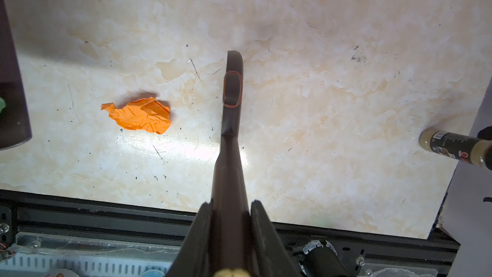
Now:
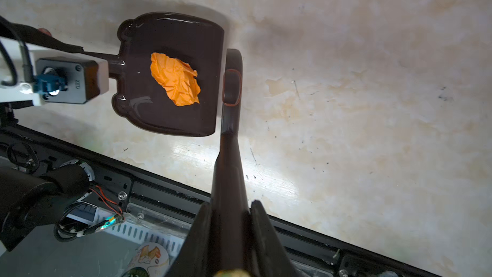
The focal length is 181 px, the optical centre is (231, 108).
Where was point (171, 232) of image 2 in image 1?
[78, 253]
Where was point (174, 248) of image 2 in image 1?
[88, 268]
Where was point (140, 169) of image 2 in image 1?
[22, 193]
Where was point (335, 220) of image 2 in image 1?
hidden
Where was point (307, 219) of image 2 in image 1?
hidden
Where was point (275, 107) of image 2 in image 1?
[174, 95]
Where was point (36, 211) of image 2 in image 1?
moved
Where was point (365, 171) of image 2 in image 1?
[284, 149]
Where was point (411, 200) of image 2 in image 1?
[331, 169]
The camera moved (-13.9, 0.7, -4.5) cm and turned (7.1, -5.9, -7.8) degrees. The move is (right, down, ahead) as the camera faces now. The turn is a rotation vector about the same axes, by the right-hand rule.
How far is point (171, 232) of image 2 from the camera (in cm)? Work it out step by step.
Same point in image 1: (78, 253)
Lens distortion: small, but non-square pixels can throw off triangulation
Depth by eye ~ 34.4 cm
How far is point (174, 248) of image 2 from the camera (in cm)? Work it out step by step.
Same point in image 1: (88, 268)
Lens distortion: small, but non-square pixels can throw off triangulation
Depth by eye ~ 34.7 cm
